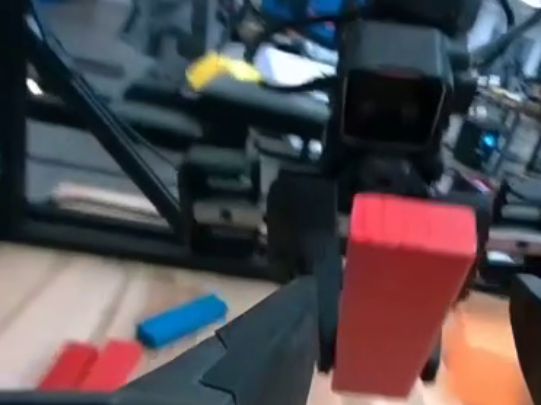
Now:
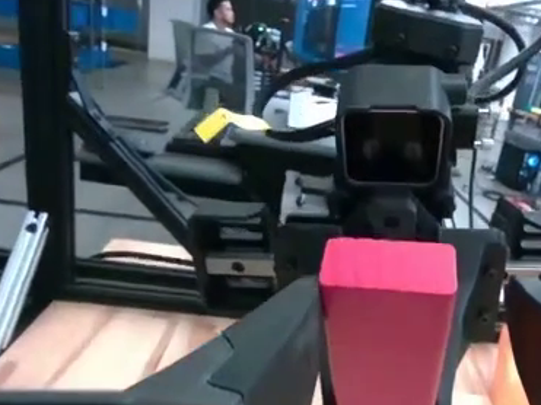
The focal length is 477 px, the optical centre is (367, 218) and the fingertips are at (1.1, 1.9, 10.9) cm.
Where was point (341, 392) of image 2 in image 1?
[343, 339]
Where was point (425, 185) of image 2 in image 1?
[418, 149]
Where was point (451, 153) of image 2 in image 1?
[445, 120]
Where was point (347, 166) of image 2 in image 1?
[344, 124]
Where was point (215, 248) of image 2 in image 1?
[202, 195]
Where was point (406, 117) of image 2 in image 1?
[406, 79]
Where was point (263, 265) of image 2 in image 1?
[251, 215]
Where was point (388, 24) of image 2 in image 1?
out of view
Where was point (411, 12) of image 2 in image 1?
out of view
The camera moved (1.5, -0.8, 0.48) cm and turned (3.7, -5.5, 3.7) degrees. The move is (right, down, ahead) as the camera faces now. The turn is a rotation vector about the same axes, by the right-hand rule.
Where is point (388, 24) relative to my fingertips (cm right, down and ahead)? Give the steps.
Match in image 1: out of view, so can't triangulate
Depth ≈ 25.4 cm
Right of the camera = (x − centre x) × depth ÷ focal length = (388 − 367) × 25.4 ÷ 477 = 1.1 cm
Down from the camera = (y − centre y) × depth ÷ focal length = (24 − 218) × 25.4 ÷ 477 = -10.3 cm
From the fingertips = (right, down, depth) − fingertips = (1.1, -10.3, 25.4) − (1.1, 1.9, 10.9) = (0.0, -12.2, 14.5) cm
Would closing now pinch that exact spot? no
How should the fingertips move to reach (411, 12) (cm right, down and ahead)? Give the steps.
Match in image 1: out of view, so can't triangulate
Depth ≈ 24.7 cm
Right of the camera = (x − centre x) × depth ÷ focal length = (411 − 367) × 24.7 ÷ 477 = 2.3 cm
Down from the camera = (y − centre y) × depth ÷ focal length = (12 − 218) × 24.7 ÷ 477 = -10.7 cm
From the fingertips = (right, down, depth) − fingertips = (2.3, -10.7, 24.7) − (1.1, 1.9, 10.9) = (1.2, -12.6, 13.8) cm
Would closing now pinch that exact spot? no
